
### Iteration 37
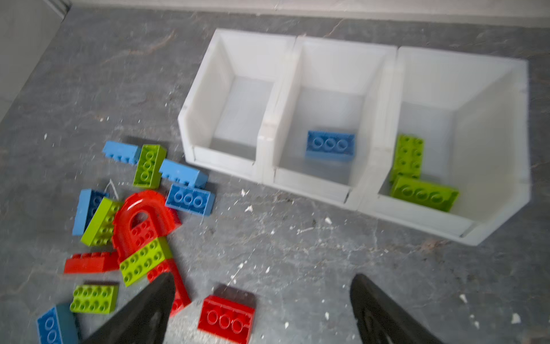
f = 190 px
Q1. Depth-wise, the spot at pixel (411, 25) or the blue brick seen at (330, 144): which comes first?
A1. blue brick seen at (330, 144)

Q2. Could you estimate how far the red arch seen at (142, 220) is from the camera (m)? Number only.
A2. 0.302

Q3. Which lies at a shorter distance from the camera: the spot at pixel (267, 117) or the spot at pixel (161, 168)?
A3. spot at pixel (267, 117)


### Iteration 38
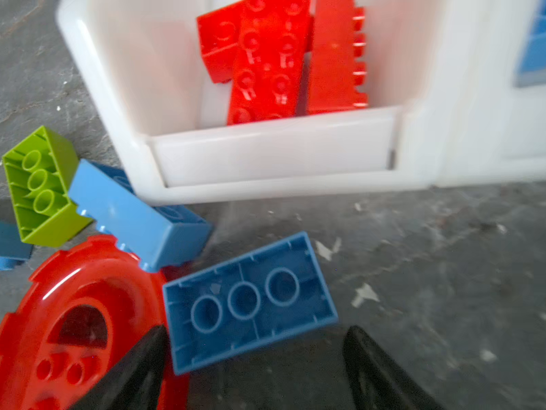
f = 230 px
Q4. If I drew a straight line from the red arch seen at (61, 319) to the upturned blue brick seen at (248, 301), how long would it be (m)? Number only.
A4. 0.092

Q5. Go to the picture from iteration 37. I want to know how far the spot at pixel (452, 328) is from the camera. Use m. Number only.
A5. 0.212


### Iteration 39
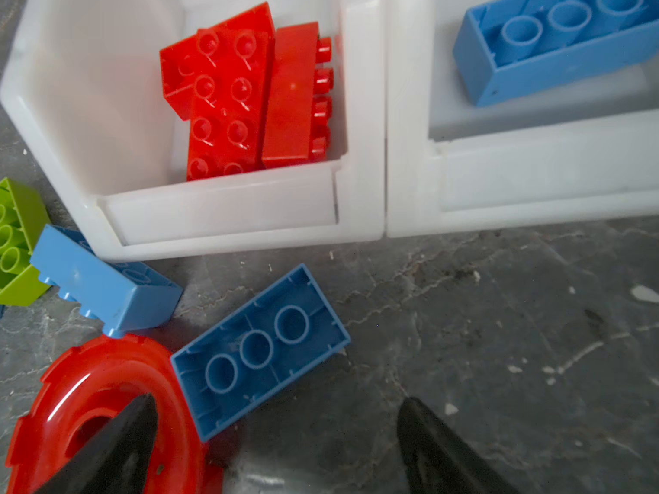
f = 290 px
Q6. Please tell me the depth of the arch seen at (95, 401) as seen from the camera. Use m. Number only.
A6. 0.112

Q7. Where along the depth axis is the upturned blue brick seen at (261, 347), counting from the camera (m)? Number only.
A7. 0.110

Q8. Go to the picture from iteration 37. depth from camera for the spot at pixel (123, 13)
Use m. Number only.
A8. 0.457


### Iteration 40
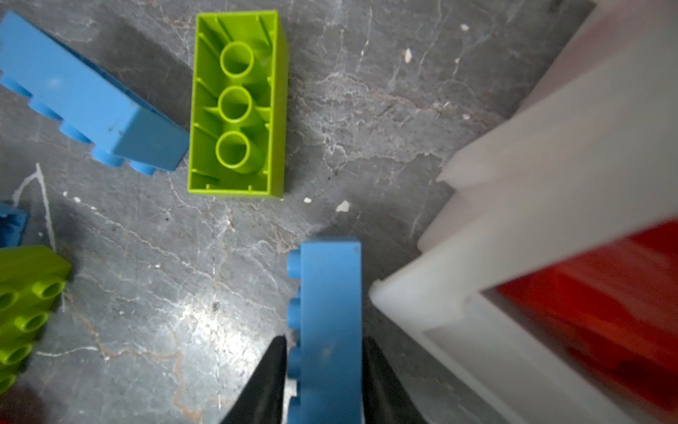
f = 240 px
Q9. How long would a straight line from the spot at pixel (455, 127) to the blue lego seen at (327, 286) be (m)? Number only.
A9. 0.085

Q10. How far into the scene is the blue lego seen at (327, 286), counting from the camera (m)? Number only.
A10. 0.075


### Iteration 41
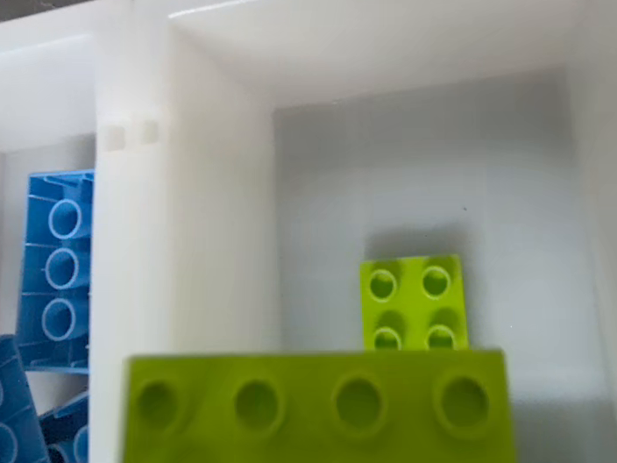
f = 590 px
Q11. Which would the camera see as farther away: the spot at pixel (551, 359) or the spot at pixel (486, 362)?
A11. spot at pixel (551, 359)


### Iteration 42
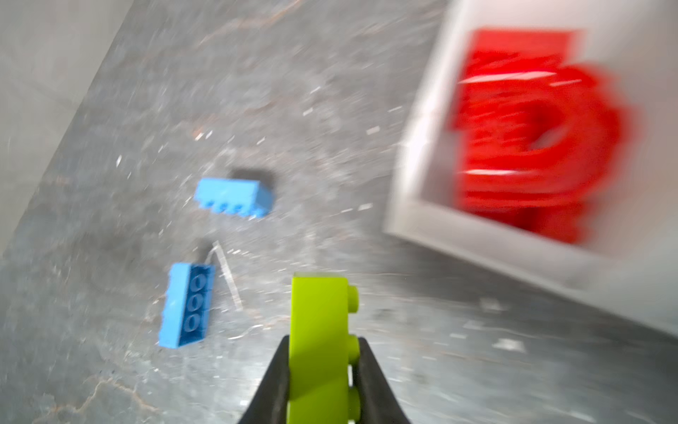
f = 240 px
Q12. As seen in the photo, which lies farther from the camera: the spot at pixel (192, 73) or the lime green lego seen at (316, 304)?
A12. spot at pixel (192, 73)

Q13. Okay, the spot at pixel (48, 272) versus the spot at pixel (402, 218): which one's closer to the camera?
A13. spot at pixel (402, 218)

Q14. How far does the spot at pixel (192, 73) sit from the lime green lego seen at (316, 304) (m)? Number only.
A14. 0.355

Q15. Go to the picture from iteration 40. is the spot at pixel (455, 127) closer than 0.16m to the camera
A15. Yep.

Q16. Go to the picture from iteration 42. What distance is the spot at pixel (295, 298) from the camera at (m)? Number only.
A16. 0.078

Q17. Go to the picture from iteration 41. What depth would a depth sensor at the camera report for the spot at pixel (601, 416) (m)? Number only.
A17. 0.175

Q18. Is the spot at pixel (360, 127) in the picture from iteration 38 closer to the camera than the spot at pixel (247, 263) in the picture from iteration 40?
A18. Yep.

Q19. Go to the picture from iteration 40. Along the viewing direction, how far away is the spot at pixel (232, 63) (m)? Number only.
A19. 0.094

